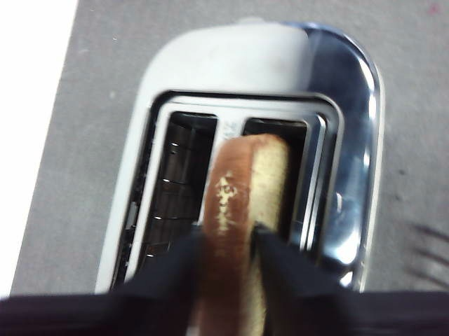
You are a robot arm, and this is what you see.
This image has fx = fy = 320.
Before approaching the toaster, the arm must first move four centimetres to the right and six centimetres up.
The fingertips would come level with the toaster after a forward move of six centimetres.
